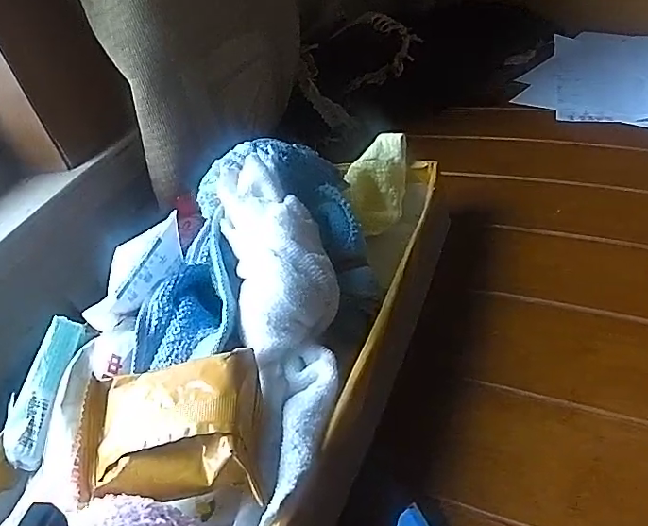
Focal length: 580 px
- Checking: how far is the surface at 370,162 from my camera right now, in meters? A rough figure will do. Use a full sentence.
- Along the camera's viewing axis, the surface at 370,162 is 0.36 meters out.
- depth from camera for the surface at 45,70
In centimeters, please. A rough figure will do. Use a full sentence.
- The surface at 45,70 appears at a camera distance of 39 centimeters.
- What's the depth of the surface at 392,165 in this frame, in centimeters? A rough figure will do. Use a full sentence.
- The surface at 392,165 lies at roughly 36 centimeters from the camera.
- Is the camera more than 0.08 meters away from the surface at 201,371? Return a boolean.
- true
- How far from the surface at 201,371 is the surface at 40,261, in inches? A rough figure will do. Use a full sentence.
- Measured in 3D, the distance from the surface at 40,261 to the surface at 201,371 is 10 inches.
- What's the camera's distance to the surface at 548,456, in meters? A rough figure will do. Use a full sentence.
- Along the camera's viewing axis, the surface at 548,456 is 0.22 meters out.
